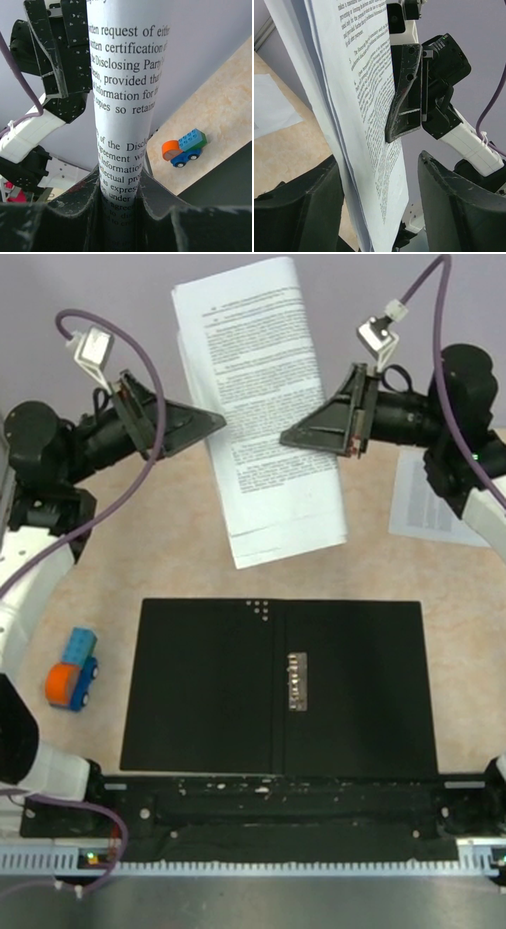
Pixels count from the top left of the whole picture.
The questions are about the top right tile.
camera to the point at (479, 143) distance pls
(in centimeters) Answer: 45.0
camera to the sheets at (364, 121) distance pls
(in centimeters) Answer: 16.3
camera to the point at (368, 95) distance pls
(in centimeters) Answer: 16.9
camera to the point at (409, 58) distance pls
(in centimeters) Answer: 26.1
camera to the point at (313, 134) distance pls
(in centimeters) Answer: 80.3
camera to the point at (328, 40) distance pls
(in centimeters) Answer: 11.0
